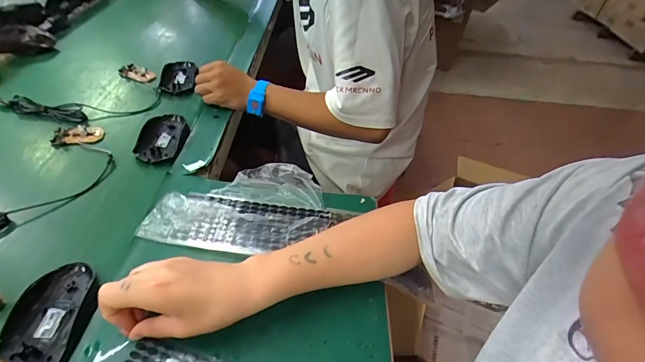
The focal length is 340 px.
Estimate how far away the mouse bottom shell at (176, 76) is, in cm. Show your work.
Endpoints: (161, 74), (197, 74)
Physical size ≈ 7.3 cm
Size in pixels = 197 − 161 = 36 px
Depth = focal length × physical size ÷ size in pixels = 340 × 7.3 ÷ 36 = 68.9 cm
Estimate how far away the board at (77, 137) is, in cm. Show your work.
Endpoints: (50, 139), (105, 134)
Physical size ≈ 8.7 cm
Size in pixels = √((105 − 50)² + (139 − 134)²) = 55 px
Depth = focal length × physical size ÷ size in pixels = 340 × 8.7 ÷ 55 = 53.8 cm
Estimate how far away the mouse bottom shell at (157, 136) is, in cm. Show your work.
Endpoints: (137, 139), (187, 139)
Physical size ≈ 7.9 cm
Size in pixels = 187 − 137 = 50 px
Depth = focal length × physical size ÷ size in pixels = 340 × 7.9 ÷ 50 = 53.7 cm
